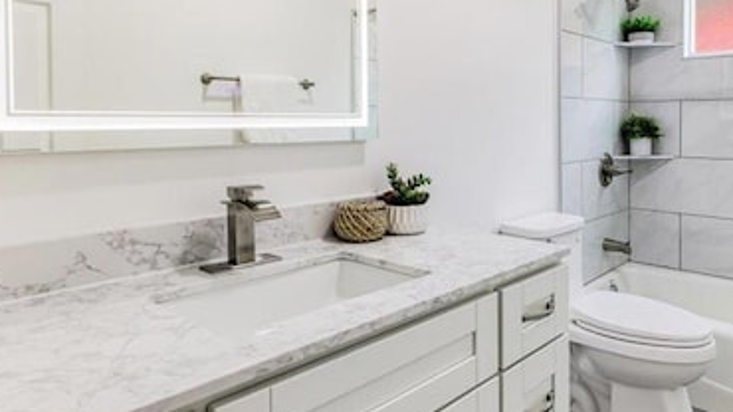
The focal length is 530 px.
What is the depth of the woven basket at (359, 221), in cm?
142.8
